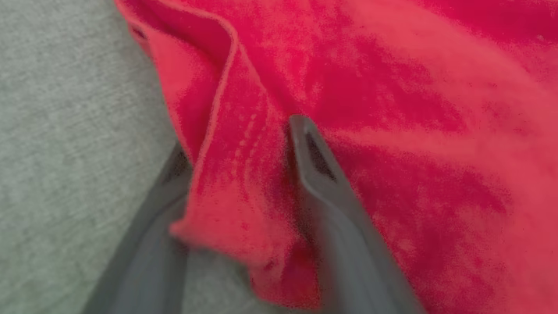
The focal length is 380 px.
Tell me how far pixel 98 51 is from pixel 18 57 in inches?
0.76

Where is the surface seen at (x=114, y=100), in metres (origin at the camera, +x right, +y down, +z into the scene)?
(-0.040, -0.014, 0.090)

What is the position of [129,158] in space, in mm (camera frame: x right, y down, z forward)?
(-33, 0, 85)

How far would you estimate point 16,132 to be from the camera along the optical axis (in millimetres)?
83

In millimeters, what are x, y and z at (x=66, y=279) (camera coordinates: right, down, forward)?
(-40, 23, 74)

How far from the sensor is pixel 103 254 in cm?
7.6

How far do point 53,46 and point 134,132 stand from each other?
0.109 ft

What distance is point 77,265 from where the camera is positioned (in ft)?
0.25

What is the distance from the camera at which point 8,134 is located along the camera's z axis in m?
0.08

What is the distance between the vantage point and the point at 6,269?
7.3 cm

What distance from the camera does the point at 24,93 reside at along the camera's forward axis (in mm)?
86

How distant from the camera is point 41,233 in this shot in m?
0.08

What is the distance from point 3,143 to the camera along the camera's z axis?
3.20 inches

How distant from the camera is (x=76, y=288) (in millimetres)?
74
